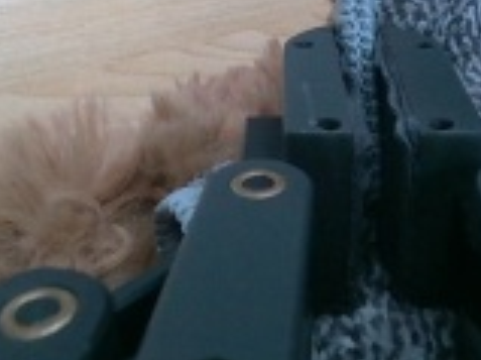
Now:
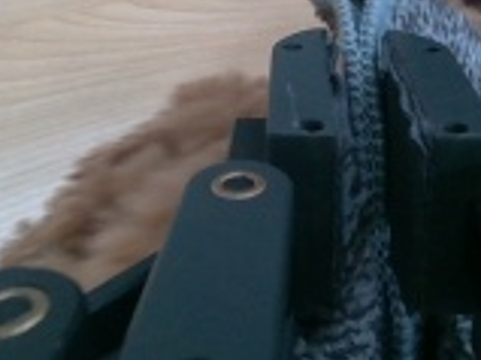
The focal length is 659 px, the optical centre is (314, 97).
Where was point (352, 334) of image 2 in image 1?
moved
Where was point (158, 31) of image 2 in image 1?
hidden
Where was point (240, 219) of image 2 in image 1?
on the gripper
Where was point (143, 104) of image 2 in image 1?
hidden
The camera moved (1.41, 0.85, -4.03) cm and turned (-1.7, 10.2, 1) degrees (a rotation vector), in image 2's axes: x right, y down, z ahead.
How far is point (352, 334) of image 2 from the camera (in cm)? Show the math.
Same point in image 1: it moved, so can't triangulate
Depth ≈ 8.6 cm
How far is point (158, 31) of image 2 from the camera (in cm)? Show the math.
Same point in image 1: hidden, so can't triangulate
Depth ≈ 28.4 cm
